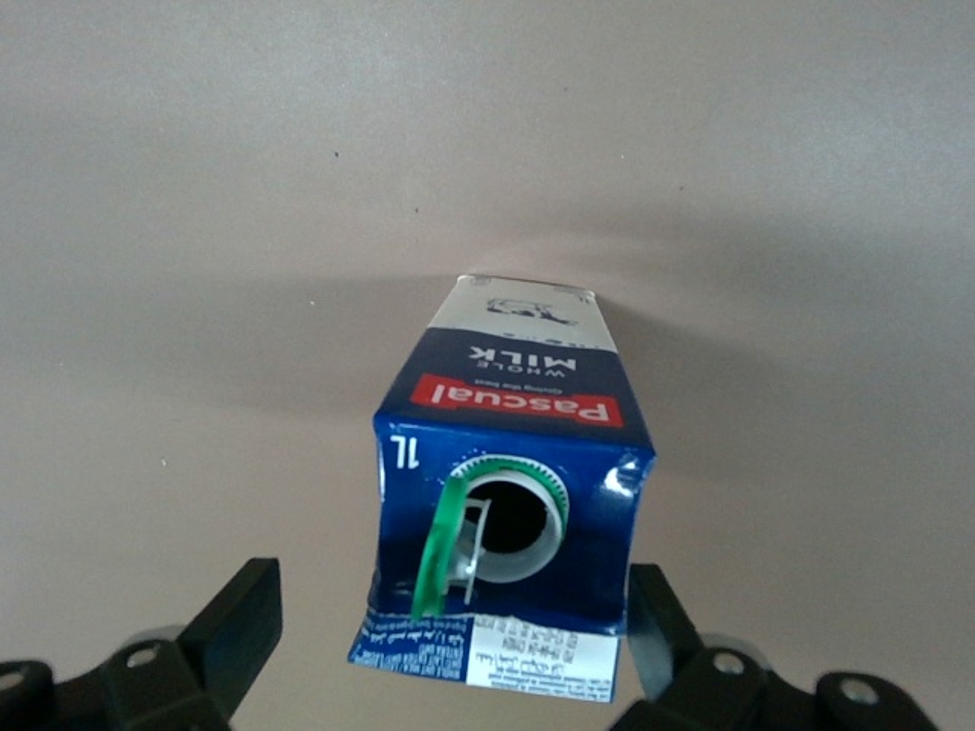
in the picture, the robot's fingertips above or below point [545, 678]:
Above.
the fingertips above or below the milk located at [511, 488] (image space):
Below.
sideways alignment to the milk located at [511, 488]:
15 mm to the right.
